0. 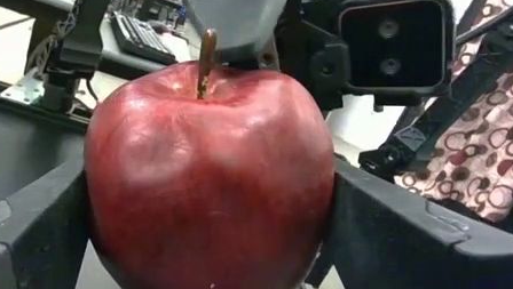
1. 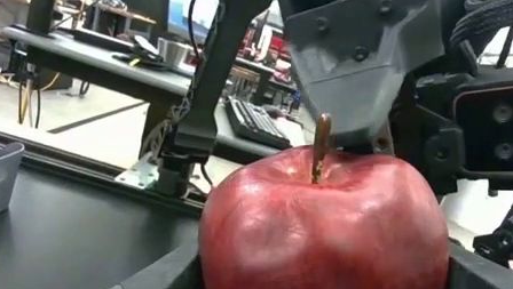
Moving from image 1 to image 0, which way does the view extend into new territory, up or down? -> down
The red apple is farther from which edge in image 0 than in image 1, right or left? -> right
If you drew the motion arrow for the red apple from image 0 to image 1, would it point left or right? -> right
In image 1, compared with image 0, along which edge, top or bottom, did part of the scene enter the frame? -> top
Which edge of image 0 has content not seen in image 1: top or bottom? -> bottom
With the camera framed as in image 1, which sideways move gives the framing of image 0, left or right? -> right
